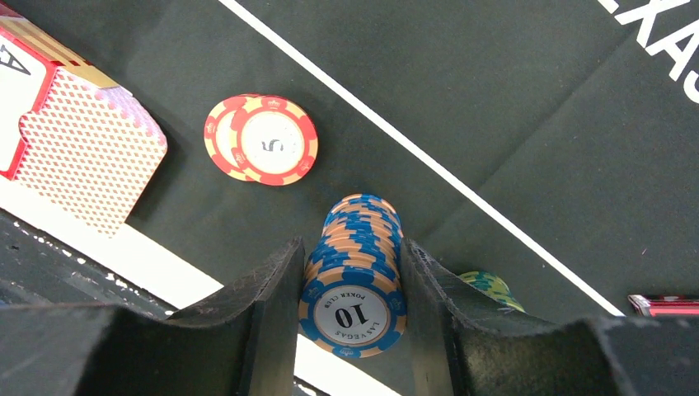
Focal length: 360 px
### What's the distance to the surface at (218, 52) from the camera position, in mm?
Roughly 160 mm.

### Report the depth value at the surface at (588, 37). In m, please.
Roughly 0.150 m.

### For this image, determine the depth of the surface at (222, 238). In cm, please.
Roughly 19.8 cm.

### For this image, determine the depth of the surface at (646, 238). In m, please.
Roughly 0.184 m.

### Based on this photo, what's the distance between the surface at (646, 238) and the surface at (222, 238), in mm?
Roughly 225 mm.

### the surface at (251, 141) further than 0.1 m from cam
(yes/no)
Yes.

